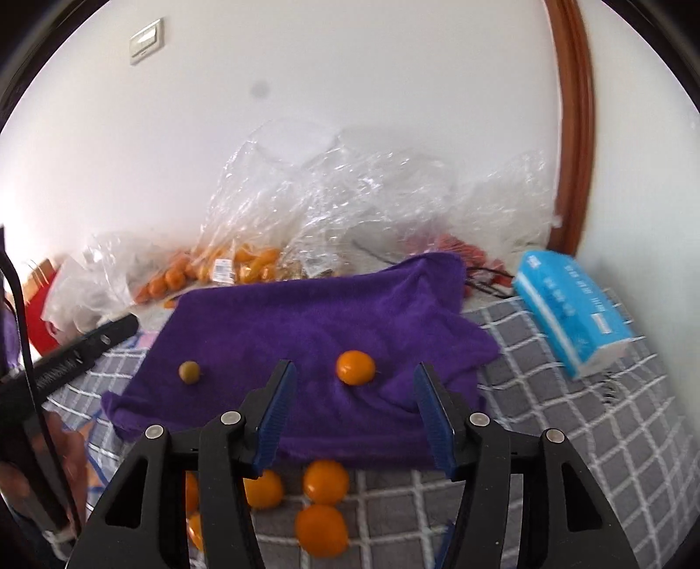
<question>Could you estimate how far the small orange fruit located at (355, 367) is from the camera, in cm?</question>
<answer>22.8</answer>
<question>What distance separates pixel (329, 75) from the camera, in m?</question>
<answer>0.313</answer>
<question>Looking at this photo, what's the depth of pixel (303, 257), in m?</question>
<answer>0.359</answer>
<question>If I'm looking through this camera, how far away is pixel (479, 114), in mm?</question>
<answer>343</answer>
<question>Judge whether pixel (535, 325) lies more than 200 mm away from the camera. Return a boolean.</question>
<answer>true</answer>
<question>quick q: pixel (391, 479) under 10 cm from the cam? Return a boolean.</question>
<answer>false</answer>
